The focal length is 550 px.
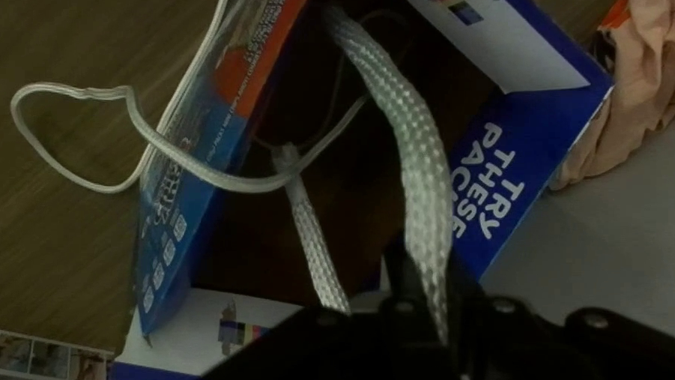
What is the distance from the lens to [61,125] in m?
0.446

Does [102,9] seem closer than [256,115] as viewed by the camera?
No

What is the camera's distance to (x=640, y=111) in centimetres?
53.3

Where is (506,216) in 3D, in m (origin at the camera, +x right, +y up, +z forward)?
(0.094, -0.015, 0.310)

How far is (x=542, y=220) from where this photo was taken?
1.890 feet

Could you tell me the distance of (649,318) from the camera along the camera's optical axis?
43.4 cm

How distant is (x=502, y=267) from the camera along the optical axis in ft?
1.843

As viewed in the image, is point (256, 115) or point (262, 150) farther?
point (262, 150)

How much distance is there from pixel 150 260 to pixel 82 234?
0.230 metres

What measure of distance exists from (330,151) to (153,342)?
0.271 m

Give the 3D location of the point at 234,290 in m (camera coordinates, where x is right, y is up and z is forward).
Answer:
(-0.066, -0.064, 0.344)

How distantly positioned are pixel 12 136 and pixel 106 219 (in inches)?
3.97

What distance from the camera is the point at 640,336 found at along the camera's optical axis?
0.115 m

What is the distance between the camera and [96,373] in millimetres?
490

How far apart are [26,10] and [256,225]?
25.7cm

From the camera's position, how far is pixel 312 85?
0.489 metres

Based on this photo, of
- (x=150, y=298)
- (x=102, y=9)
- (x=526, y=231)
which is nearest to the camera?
(x=150, y=298)

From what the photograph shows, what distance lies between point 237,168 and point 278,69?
0.049 m

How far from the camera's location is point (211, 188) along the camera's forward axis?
0.250 metres

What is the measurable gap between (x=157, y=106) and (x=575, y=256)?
1.315ft

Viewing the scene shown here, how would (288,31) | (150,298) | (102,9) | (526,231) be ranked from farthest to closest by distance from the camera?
(526,231), (102,9), (150,298), (288,31)

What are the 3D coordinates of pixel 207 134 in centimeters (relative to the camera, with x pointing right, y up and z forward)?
(-6.5, 2.8, 27.5)
